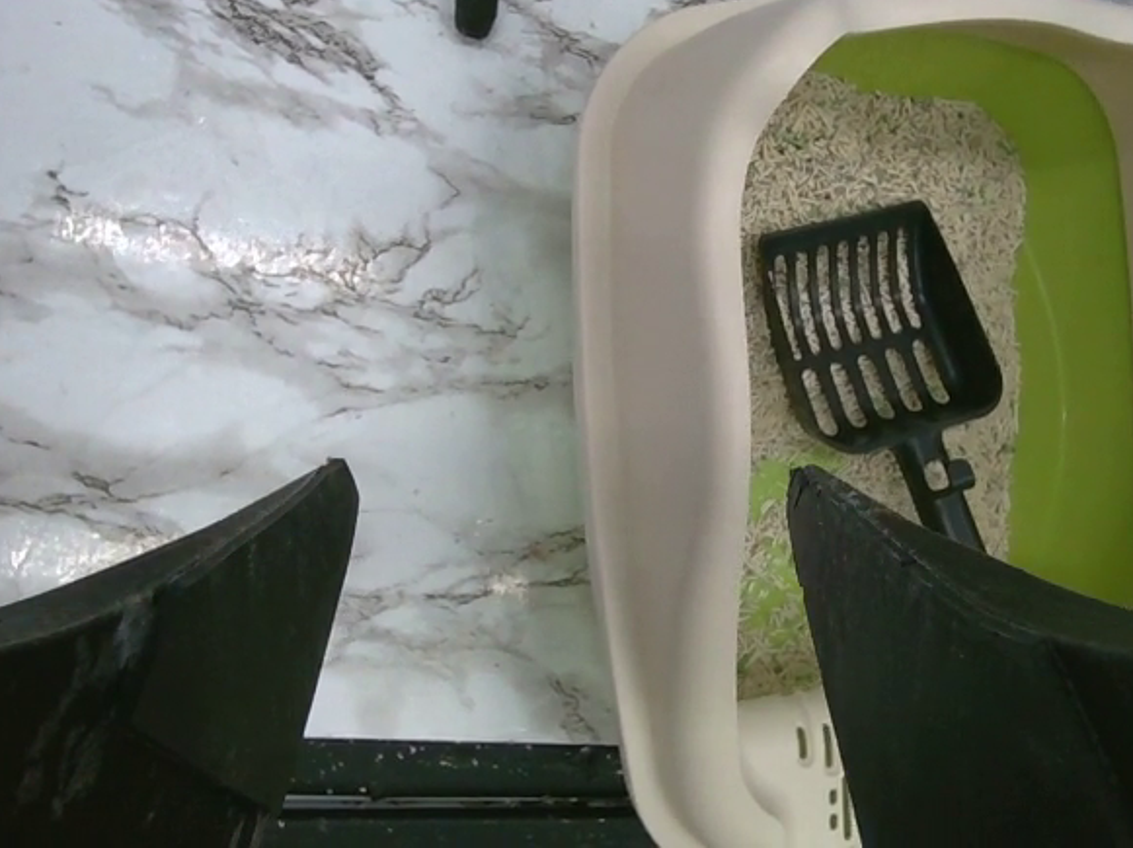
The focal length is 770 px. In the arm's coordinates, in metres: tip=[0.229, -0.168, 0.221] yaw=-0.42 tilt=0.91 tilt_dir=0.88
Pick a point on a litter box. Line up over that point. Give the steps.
Litter box: pixel (1100, 88)
Going straight down, the gripper lands at: (440, 427)
Offset right in the image ≈ 0.277 m
Offset up in the image ≈ 0.149 m
Image right, in the arm's axes = (cos(yaw), sin(yaw)) = (cos(-0.42), sin(-0.42)) = (0.913, -0.408)
Image up, in the arm's axes = (-sin(yaw), cos(yaw)) = (0.408, 0.913)
Move = offset right × image right + offset up × image up = 0.277 × (0.913, -0.408) + 0.149 × (0.408, 0.913) = (0.314, 0.023) m
New position = tip + move = (0.229, -0.168) + (0.314, 0.023) = (0.543, -0.145) m
Distance to move = √(0.314² + 0.023²) = 0.315 m
Lined up before the move (within 0.02 m)? 0.315 ≥ 0.02, so no
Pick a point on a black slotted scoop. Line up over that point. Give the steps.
Black slotted scoop: pixel (884, 355)
Going straight down, the gripper lands at: (440, 427)
Offset right in the image ≈ 0.215 m
Offset up in the image ≈ 0.031 m
Image right, in the arm's axes = (cos(yaw), sin(yaw)) = (cos(-0.42), sin(-0.42)) = (0.913, -0.408)
Image up, in the arm's axes = (-sin(yaw), cos(yaw)) = (0.408, 0.913)
Move = offset right × image right + offset up × image up = 0.215 × (0.913, -0.408) + 0.031 × (0.408, 0.913) = (0.209, -0.059) m
New position = tip + move = (0.229, -0.168) + (0.209, -0.059) = (0.438, -0.227) m
Distance to move = √(0.209² + (-0.059)²) = 0.217 m
Lined up before the move (within 0.02 m)? 0.217 ≥ 0.02, so no
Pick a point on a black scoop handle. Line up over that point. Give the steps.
Black scoop handle: pixel (940, 507)
Going straight down, the gripper lands at: (440, 427)
Offset right in the image ≈ 0.215 m
Offset up in the image ≈ -0.039 m
Image right, in the arm's axes = (cos(yaw), sin(yaw)) = (cos(-0.42), sin(-0.42)) = (0.913, -0.408)
Image up, in the arm's axes = (-sin(yaw), cos(yaw)) = (0.408, 0.913)
Move = offset right × image right + offset up × image up = 0.215 × (0.913, -0.408) + (-0.039) × (0.408, 0.913) = (0.180, -0.123) m
New position = tip + move = (0.229, -0.168) + (0.180, -0.123) = (0.409, -0.291) m
Distance to move = √(0.180² + (-0.123)²) = 0.218 m
Lined up before the move (within 0.02 m)? 0.218 ≥ 0.02, so no
